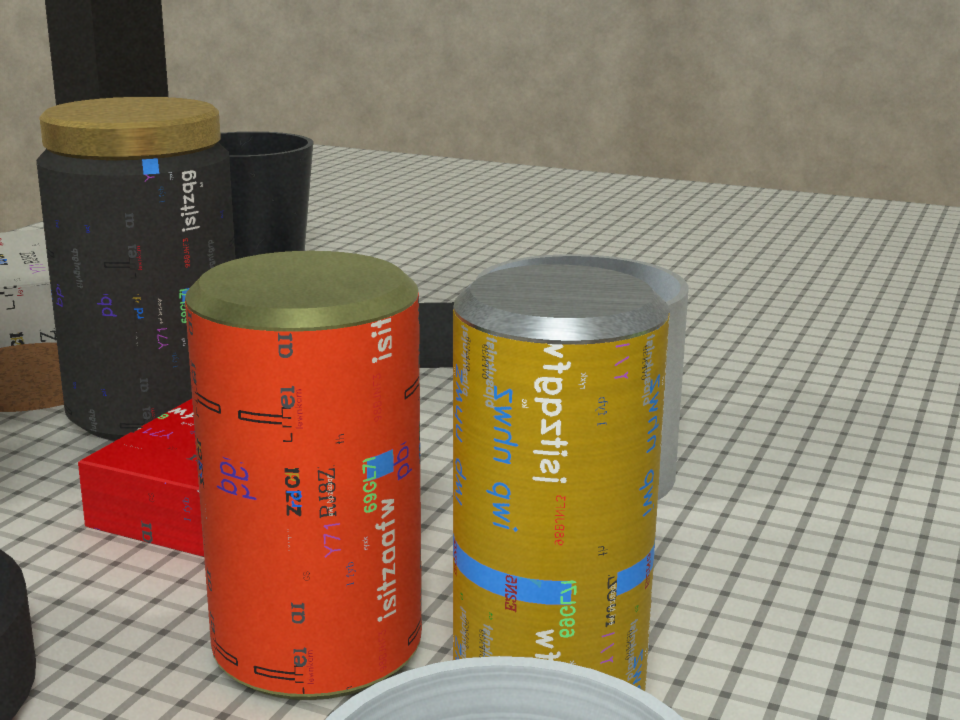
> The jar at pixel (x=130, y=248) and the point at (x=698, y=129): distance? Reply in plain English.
A straight line from the jar at pixel (x=130, y=248) to the point at (x=698, y=129) would be 2.612 m long.
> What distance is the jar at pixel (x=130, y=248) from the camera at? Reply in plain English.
Relative to the camera, the jar at pixel (x=130, y=248) sits at a depth of 0.513 m.
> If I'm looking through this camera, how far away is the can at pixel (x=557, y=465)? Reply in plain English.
Seen from the camera, the can at pixel (x=557, y=465) lies at a depth of 0.297 m.
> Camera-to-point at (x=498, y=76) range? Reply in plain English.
The distance from the camera to the point at (x=498, y=76) is 3.044 m.
